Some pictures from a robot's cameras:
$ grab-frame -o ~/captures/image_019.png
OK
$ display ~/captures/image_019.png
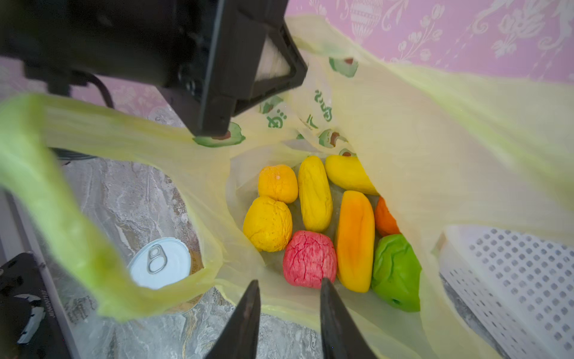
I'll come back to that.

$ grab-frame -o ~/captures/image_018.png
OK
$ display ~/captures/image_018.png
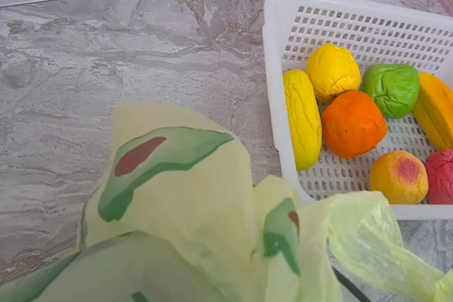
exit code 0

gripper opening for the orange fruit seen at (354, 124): 0.071 meters
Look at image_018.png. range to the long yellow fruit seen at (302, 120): 0.456 meters
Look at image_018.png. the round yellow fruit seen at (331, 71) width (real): 0.061 meters
